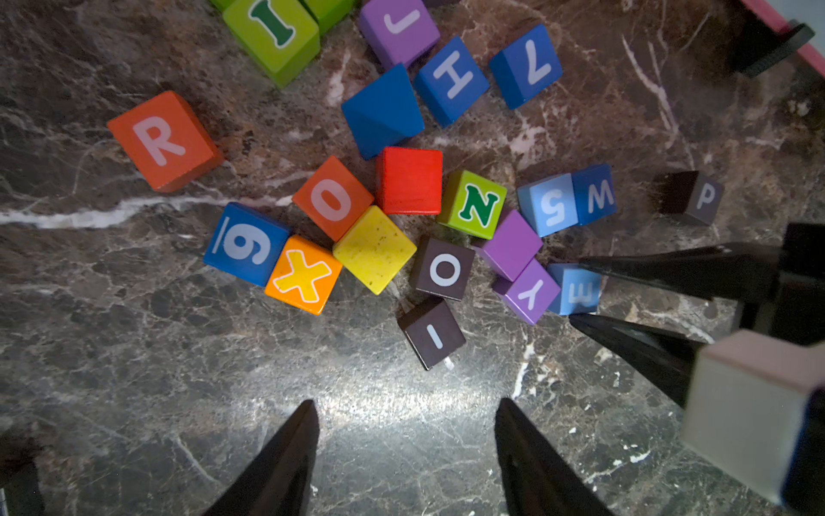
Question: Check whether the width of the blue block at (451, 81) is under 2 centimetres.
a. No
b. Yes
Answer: a

